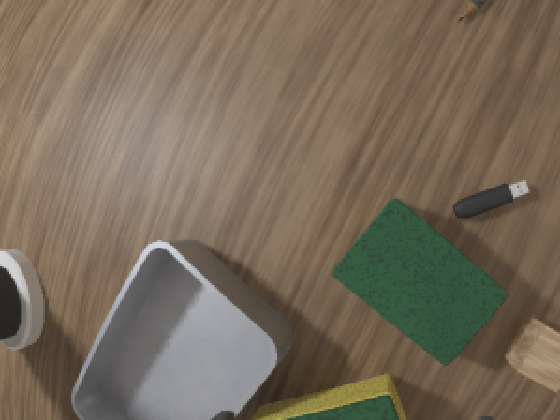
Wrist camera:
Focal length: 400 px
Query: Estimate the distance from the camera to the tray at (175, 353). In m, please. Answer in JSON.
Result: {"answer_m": 0.277}
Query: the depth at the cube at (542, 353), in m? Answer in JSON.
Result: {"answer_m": 0.181}
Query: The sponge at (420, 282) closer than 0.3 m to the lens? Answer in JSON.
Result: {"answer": true}
